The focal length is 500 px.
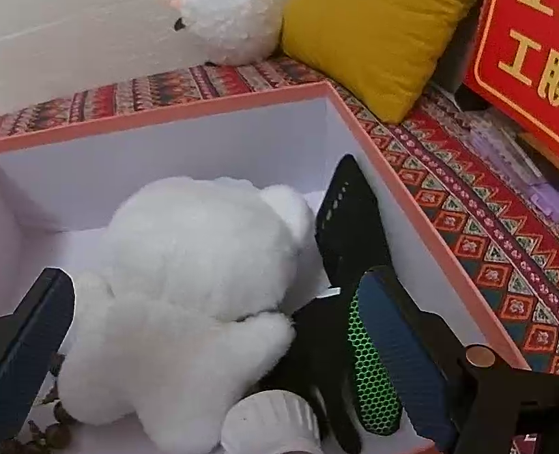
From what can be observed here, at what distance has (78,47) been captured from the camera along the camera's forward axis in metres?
0.68

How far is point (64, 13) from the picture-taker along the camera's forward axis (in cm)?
62.9

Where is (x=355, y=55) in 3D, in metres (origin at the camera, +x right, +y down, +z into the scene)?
(0.117, -0.244, 0.582)

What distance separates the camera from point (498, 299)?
35.6 centimetres

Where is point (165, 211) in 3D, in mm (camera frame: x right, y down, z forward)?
(-84, -10, 308)

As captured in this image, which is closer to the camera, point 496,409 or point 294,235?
point 496,409

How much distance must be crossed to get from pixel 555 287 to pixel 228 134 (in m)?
0.36

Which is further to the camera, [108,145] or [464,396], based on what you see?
[108,145]

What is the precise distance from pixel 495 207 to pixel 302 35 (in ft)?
1.42

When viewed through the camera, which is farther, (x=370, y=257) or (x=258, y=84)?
(x=258, y=84)

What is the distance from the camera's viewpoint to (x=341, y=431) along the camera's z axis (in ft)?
0.86

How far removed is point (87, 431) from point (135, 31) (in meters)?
0.68

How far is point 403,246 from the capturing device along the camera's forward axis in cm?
28.0

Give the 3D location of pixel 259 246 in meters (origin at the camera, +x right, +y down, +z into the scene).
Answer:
(-0.013, 0.013, 0.292)

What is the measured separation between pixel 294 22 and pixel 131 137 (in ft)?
1.49

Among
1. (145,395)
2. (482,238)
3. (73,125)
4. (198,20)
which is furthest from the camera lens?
(198,20)

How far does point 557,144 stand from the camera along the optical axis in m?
0.44

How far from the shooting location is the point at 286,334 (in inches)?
11.00

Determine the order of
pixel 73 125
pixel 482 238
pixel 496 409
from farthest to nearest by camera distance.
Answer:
pixel 482 238 > pixel 73 125 > pixel 496 409

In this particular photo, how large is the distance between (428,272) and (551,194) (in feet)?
0.98

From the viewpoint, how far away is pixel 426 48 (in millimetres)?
531

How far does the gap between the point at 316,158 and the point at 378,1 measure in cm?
31.1

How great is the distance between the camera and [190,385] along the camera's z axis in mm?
252
